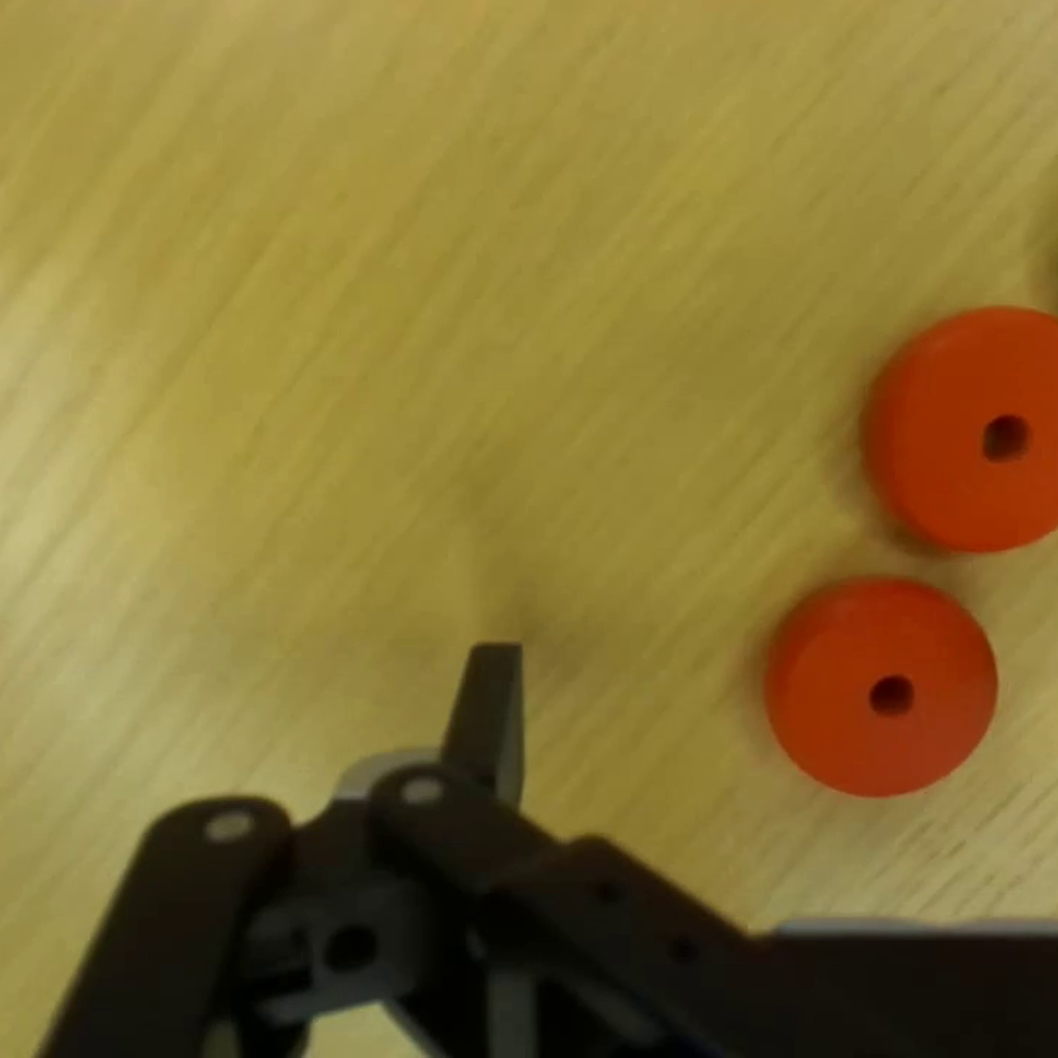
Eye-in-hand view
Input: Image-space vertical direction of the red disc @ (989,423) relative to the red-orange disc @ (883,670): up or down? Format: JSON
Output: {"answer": "up"}
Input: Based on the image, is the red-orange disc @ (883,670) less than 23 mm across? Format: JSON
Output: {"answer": false}
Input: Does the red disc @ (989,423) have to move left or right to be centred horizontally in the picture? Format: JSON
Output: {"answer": "left"}
